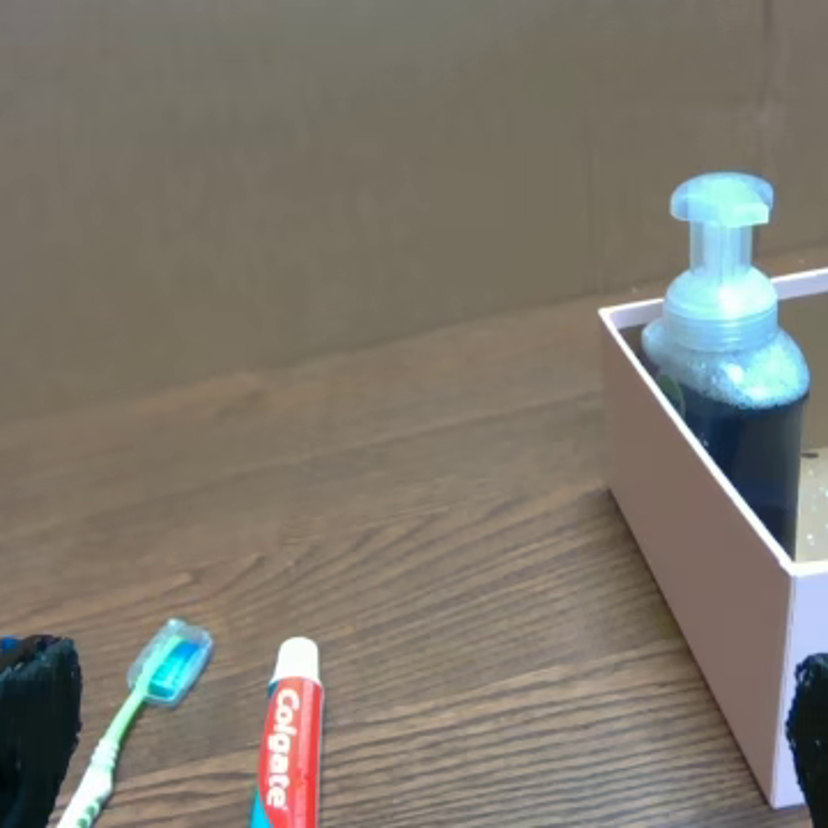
In the camera image, which way should you move to go from the red Colgate toothpaste tube toward the blue bottle located at column 730, row 364, right or left?
right
If the blue bottle located at column 730, row 364 and the red Colgate toothpaste tube traded places, would the red Colgate toothpaste tube end up to the left or right of the blue bottle located at column 730, row 364?
right
With y measured upward from the image's bottom edge, which of the blue bottle located at column 730, row 364 or the red Colgate toothpaste tube comes first when sorting by y ascending?
the red Colgate toothpaste tube
